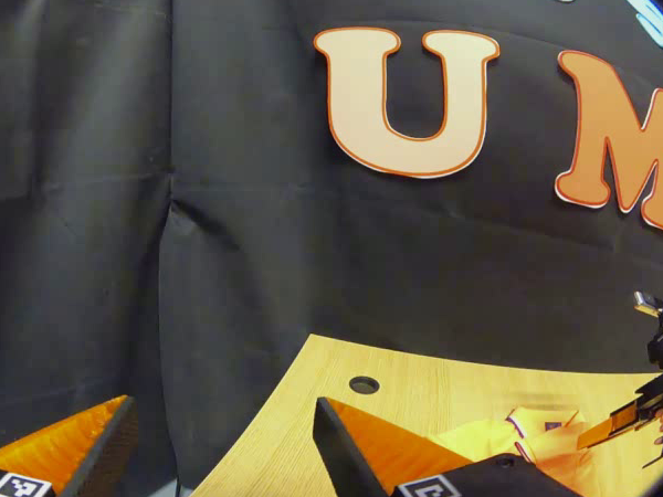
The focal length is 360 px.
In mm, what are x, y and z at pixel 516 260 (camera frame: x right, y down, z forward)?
(360, 23, 613)

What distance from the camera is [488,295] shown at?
25.55 inches

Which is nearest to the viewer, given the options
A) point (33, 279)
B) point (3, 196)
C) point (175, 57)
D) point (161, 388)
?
point (3, 196)

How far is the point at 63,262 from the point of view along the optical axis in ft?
1.41

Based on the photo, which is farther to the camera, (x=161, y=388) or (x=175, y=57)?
(x=161, y=388)

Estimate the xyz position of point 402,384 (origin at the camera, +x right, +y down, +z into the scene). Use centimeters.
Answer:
(14.8, 28.3, 61.5)

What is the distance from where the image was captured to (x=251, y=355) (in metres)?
0.73

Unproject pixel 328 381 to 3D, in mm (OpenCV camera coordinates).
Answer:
(7, 270, 602)

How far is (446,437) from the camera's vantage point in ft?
1.54

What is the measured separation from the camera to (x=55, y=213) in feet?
1.33

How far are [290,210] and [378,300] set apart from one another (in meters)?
0.28

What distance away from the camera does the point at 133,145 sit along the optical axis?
0.52 m

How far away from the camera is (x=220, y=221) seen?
660mm

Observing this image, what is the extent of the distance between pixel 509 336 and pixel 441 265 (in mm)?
238

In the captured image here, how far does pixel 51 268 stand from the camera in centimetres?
40.9

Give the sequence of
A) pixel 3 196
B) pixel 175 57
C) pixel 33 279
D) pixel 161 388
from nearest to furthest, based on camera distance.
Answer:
pixel 3 196 → pixel 33 279 → pixel 175 57 → pixel 161 388

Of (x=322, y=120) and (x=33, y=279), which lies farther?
(x=322, y=120)

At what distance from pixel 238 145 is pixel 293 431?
57.7cm

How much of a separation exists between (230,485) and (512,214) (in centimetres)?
64.8

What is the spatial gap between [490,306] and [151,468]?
2.995 ft

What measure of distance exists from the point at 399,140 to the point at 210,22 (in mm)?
466

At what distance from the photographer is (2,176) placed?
0.32 meters

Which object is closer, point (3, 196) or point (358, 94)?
point (3, 196)
